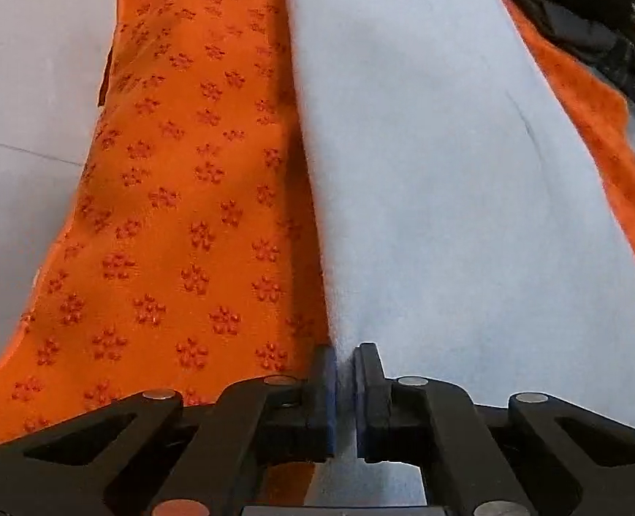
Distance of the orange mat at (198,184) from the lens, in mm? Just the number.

206

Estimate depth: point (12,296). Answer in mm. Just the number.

907

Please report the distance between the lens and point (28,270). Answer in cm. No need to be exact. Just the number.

95

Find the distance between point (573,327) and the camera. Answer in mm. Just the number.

236

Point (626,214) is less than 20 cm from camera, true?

no

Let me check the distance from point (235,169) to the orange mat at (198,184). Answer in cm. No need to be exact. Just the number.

2

